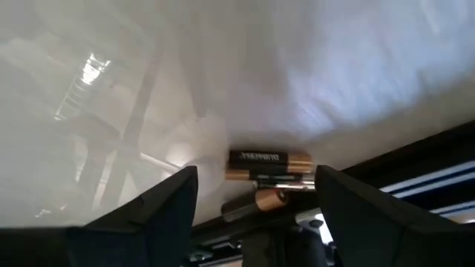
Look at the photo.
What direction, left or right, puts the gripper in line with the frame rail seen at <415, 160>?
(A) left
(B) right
(B)
